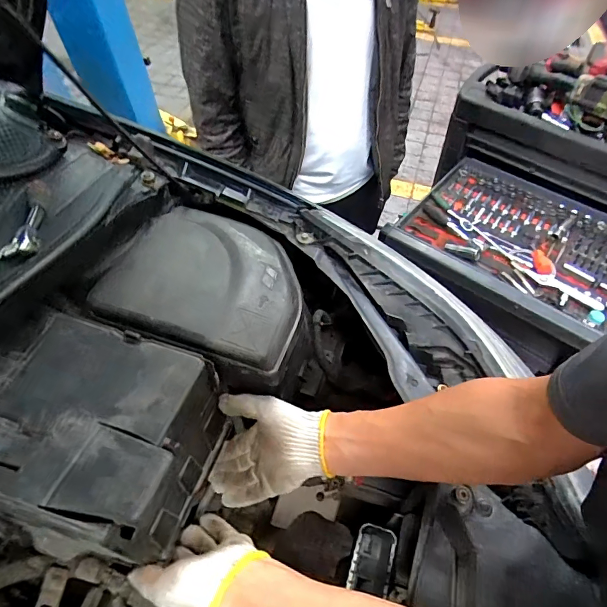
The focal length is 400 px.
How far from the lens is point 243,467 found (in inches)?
22.17

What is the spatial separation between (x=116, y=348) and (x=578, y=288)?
875 millimetres

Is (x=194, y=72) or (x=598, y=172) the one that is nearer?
(x=194, y=72)

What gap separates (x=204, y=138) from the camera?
85.9 cm

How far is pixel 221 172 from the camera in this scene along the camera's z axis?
621 millimetres

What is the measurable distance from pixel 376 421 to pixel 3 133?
628 mm

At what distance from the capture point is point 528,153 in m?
0.943

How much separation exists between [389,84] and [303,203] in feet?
1.465

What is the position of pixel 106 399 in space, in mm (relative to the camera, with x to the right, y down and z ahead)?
(-201, 98, 442)

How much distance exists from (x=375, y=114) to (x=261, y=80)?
0.267 metres

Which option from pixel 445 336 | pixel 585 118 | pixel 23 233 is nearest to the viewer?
pixel 23 233

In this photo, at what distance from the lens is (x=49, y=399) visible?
0.445 metres

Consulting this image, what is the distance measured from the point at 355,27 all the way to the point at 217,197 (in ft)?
1.364

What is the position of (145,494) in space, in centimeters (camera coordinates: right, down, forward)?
(-13.5, 16.6, 37.0)

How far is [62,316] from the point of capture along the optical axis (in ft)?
1.636

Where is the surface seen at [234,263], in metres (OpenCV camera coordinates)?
(-0.090, -0.054, 0.548)

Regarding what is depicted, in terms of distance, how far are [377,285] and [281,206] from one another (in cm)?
18.9

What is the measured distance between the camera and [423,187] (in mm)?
2235

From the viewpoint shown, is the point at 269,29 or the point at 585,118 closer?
the point at 269,29

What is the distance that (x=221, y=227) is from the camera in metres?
0.589

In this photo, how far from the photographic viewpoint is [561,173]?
93.7 cm

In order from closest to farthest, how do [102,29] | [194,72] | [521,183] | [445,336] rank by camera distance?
1. [445,336]
2. [194,72]
3. [521,183]
4. [102,29]
